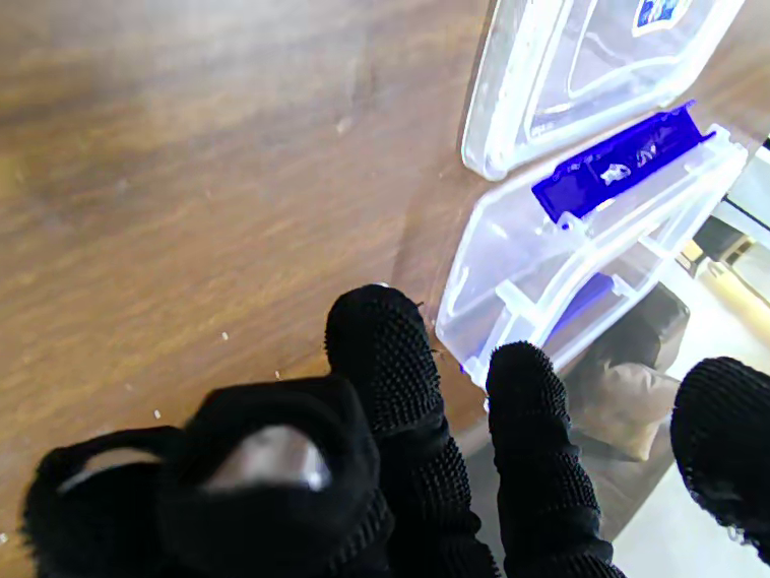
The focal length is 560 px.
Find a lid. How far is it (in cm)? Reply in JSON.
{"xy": [579, 230], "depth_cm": 25.4}
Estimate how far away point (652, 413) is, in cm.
77.5
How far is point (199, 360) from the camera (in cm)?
20.6
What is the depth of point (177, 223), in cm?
15.6
